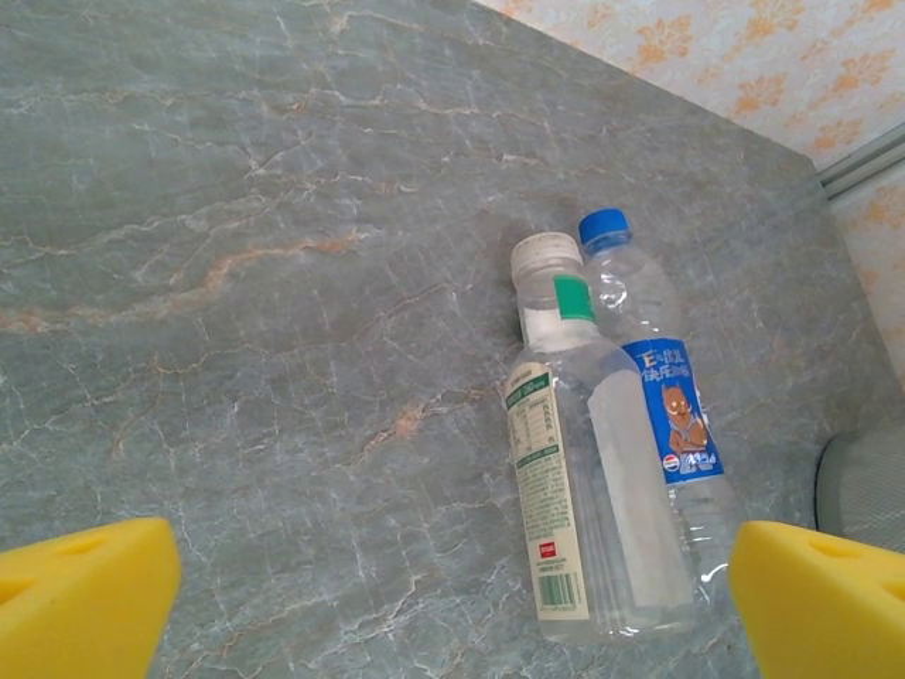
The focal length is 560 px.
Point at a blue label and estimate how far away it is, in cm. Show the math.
Position in the image: (689, 456)
Endpoints: (652, 339), (696, 478)
Apparent size = √((696 - 652)² + (478 - 339)²) = 146 px
Real size ≈ 7.6 cm
Distance = focal length · real size / apparent size = 560 · 7.6 / 146 = 29.2 cm
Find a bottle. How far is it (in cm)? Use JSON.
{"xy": [608, 552], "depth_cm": 22.9}
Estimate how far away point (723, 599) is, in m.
0.336
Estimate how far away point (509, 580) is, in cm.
27.2
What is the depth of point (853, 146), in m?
0.647
